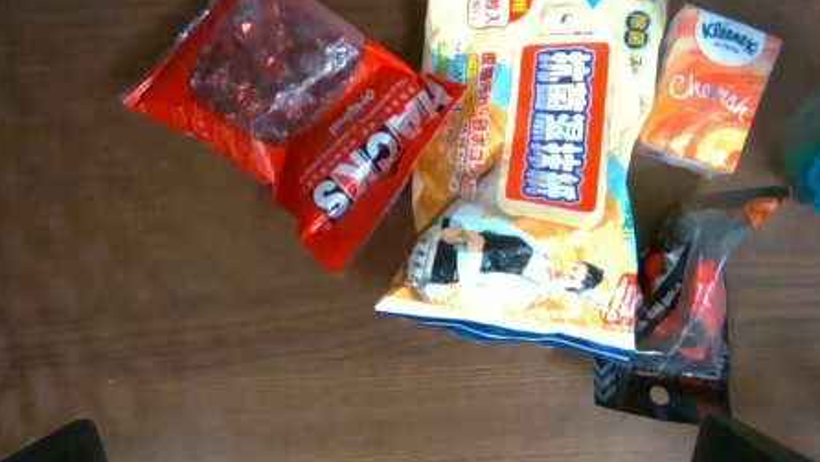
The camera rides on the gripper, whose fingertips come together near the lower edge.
From the jaws, how far left or right is the dark packet at column 666, row 385 (cm)?
Answer:
14.1 right
What's the along-axis gap between the gripper tips and the dark packet at column 666, row 385 (cm)? Just the number.
Answer:
18.1
